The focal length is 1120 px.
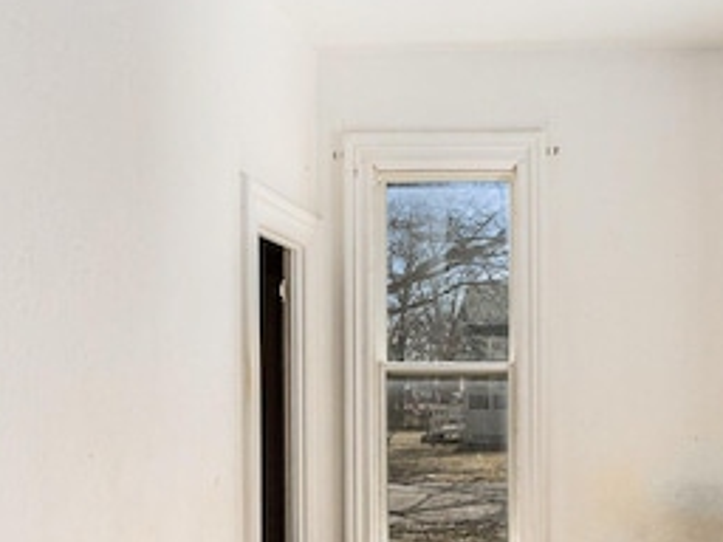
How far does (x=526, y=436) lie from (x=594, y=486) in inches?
15.0

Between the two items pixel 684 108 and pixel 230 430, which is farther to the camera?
pixel 684 108

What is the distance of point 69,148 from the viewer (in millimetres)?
2839

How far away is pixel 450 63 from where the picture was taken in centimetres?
518

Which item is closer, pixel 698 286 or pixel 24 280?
pixel 24 280

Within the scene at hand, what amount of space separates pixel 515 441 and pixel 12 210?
298 centimetres

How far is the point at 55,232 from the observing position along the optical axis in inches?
108

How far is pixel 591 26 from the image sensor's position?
481 cm

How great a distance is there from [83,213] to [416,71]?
8.47 feet

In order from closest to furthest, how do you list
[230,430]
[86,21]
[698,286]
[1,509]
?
[1,509], [86,21], [230,430], [698,286]

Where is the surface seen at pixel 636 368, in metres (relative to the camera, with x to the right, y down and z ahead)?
(1.23, 0.43, 4.91)

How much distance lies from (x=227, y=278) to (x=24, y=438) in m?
1.50

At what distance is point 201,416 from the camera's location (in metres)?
3.71

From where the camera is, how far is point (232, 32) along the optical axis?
410 cm

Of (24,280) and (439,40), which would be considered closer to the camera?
(24,280)

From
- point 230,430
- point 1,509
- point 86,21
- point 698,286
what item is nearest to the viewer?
point 1,509

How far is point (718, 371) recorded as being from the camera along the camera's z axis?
484 centimetres

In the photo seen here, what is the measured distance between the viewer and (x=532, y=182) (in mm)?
5040

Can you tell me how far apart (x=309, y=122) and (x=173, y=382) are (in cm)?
193

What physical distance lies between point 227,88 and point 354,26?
3.65 ft

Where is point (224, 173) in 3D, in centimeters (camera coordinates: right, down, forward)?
(-45, -32, 396)

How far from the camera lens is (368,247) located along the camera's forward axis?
5165mm

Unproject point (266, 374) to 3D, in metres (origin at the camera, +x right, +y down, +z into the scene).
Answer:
(-0.41, 0.46, 5.06)
